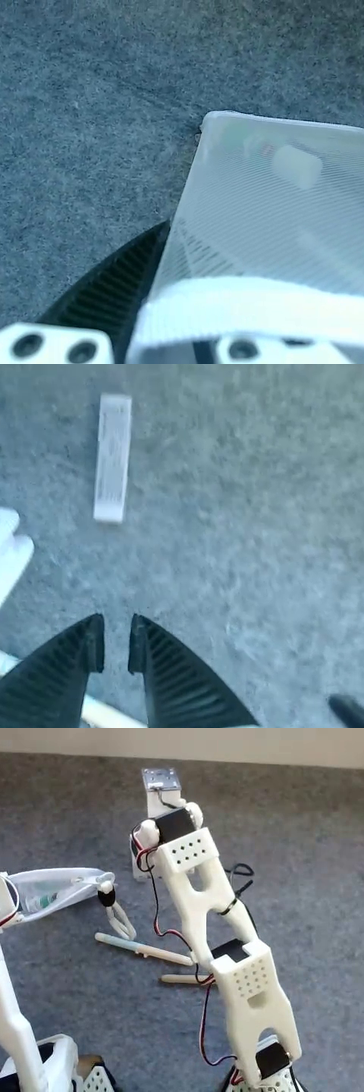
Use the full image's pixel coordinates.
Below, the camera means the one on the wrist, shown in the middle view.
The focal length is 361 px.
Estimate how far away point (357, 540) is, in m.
0.191
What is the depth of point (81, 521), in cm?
20.6
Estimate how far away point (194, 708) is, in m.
0.087
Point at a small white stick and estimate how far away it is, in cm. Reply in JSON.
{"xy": [111, 458], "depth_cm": 19.9}
